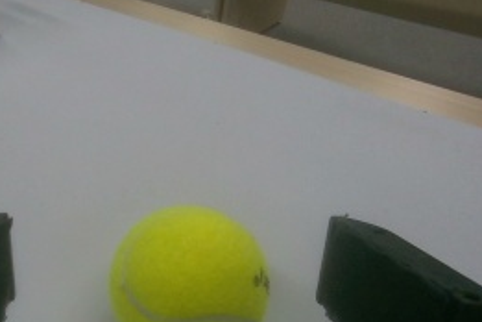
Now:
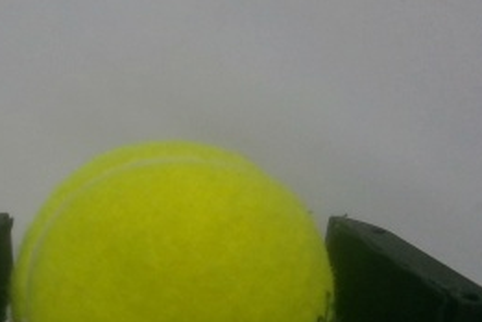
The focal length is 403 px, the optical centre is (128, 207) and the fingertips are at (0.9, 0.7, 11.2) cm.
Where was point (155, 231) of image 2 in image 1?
[184, 233]
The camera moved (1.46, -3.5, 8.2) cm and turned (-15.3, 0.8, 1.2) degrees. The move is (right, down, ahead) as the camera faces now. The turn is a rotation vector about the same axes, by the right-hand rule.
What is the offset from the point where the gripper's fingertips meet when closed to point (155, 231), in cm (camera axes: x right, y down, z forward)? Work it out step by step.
In image 1: (184, 233)
Lens distortion: small
Without the rotation = (184, 233) rotated by (15.3, -0.8, -1.2) degrees = (179, 123)
Shift in y = 123 − 231 = -108 px
Pixels from centre = 123 − 207 = -84 px
Depth = (focal length × move down − pixels from centre × move ahead) / shift = (403 × (-3.5) − (-84) × 8.2) / (-108) = (-1410.5 − (-688.8)) / (-108) = -721.7 / (-108) = 6.7 cm
Right of the camera = (x − centre x) × depth / focal length = (155 − 128) × 6.7 / 403 = 0.4 cm
Down from the camera = (y − centre y) × depth / focal length = (231 − 207) × 6.7 / 403 = 0.4 cm
Offset = (right, down, depth) − fingertips = (0.4, 0.4, 6.7) − (0.9, 0.7, 11.2) = (-0.5, -0.3, -4.5) cm
Is that point where the fingertips would close? maybe
